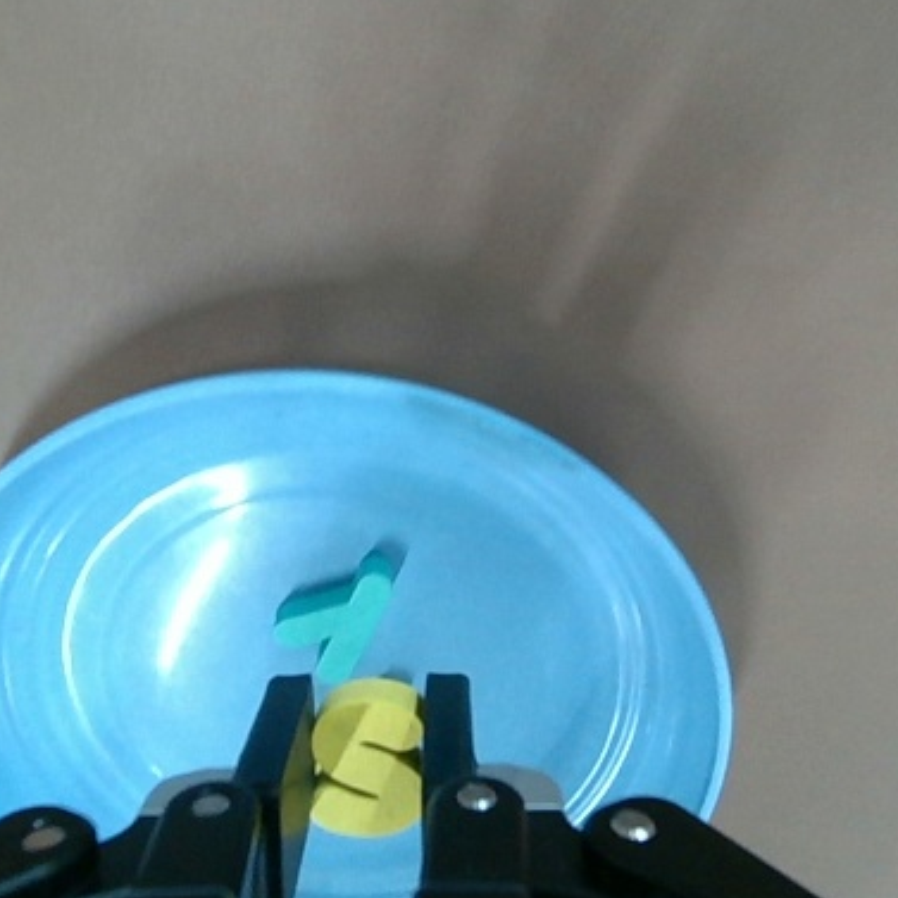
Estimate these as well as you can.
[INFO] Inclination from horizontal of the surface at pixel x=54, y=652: 9 degrees
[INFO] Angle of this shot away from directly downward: 26 degrees
